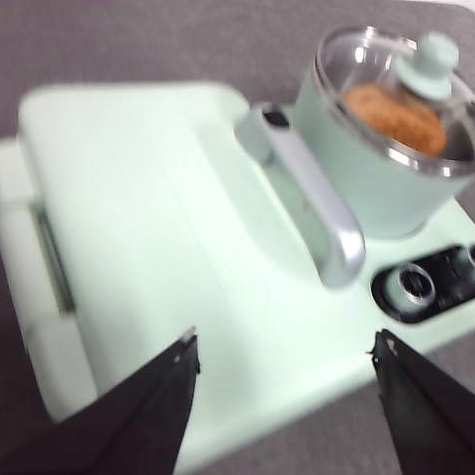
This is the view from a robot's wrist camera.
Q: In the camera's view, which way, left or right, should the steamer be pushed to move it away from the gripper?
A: right
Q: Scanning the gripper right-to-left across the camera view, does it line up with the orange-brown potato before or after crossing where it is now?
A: before
